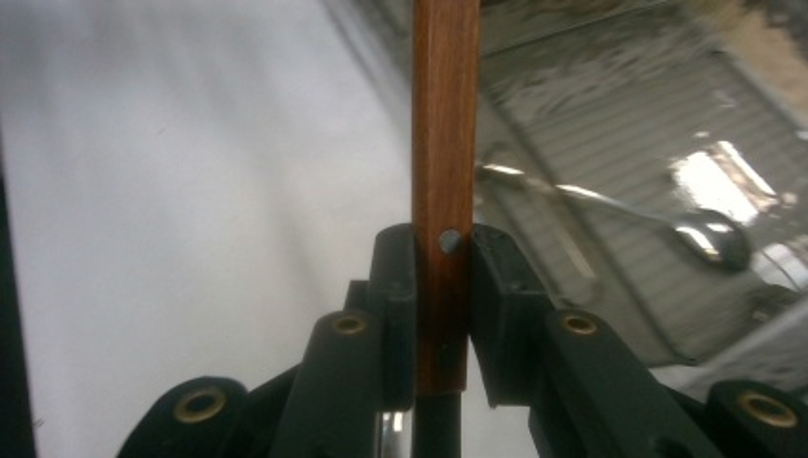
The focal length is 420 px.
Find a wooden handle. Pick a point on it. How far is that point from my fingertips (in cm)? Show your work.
Where the fingertips would meet: pixel (436, 260), depth ≈ 11.2 cm
Wooden handle: pixel (435, 224), depth ≈ 8.7 cm
Ahead = object depth − fingertip depth = 8.7 − 11.2 = -2.5 cm
Right of the fingertips ≈ -0.2 cm
Down from the fingertips ≈ -1.0 cm
Distance = √(ahead² + right² + down²) = √((-2.5)² + (-0.2)² + (-1.0)²) = 2.7 cm
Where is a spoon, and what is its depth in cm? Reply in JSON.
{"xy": [707, 231], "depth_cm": 25.0}
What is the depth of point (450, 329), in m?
0.091
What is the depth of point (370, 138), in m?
0.261
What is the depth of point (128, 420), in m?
0.186
